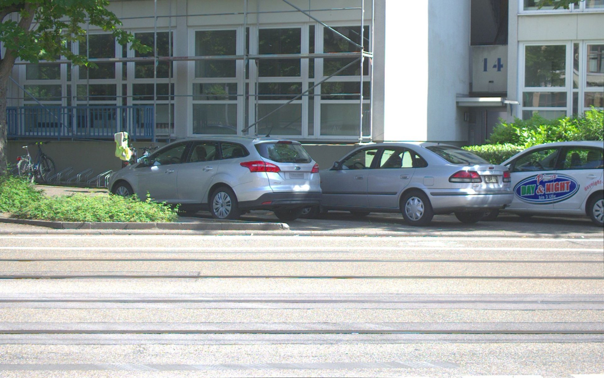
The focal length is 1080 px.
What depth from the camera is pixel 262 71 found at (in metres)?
27.7

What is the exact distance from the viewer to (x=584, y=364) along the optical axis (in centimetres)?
735

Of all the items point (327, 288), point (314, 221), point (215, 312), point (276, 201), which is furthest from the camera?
point (314, 221)

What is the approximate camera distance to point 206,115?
93.8ft

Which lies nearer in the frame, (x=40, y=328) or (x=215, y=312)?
(x=40, y=328)

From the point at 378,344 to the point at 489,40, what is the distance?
30.6m

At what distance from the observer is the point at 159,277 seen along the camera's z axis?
37.0 feet

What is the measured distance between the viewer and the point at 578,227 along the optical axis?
1832 cm

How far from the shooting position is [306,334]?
820cm

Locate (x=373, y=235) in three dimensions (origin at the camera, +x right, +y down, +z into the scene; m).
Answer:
(1.13, 0.76, 16.57)

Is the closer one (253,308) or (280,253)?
(253,308)

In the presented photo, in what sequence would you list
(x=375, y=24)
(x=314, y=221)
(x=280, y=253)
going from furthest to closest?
(x=375, y=24), (x=314, y=221), (x=280, y=253)

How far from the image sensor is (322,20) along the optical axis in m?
26.8

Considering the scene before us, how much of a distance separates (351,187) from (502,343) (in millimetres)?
11413

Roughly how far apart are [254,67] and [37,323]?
18.6 meters

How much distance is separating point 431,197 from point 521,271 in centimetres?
595

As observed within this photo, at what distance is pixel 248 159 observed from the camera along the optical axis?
18011 millimetres

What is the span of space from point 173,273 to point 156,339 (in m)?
3.63

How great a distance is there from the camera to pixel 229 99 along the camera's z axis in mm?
30047

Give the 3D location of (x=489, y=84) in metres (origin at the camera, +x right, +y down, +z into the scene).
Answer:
(5.83, -3.08, 33.13)

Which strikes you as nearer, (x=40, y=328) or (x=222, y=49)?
(x=40, y=328)

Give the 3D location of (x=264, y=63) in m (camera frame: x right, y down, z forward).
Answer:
(-0.92, -3.10, 27.60)

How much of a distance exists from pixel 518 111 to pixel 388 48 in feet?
24.0
